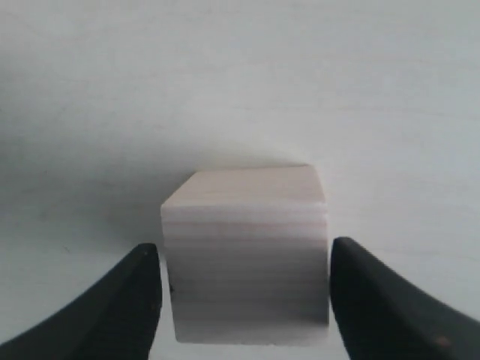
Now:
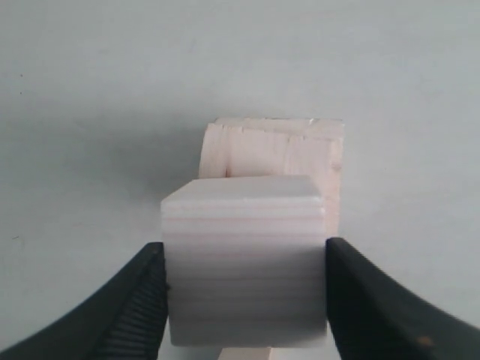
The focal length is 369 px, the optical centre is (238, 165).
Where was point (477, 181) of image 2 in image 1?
out of view
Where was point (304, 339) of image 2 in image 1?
on the gripper
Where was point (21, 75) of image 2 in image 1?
out of view
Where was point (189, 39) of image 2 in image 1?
out of view
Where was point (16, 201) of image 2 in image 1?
out of view
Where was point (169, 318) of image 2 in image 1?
on the gripper
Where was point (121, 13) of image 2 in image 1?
out of view
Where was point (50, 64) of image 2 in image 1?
out of view
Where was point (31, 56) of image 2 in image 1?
out of view
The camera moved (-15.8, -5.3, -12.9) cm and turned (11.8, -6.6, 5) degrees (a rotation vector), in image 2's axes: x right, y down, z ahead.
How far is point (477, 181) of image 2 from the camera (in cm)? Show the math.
In image 1: out of view, so can't triangulate
Depth ≈ 27.7 cm
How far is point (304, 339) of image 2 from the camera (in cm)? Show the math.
In image 1: it moves with the camera, so can't triangulate
Depth ≈ 9.1 cm
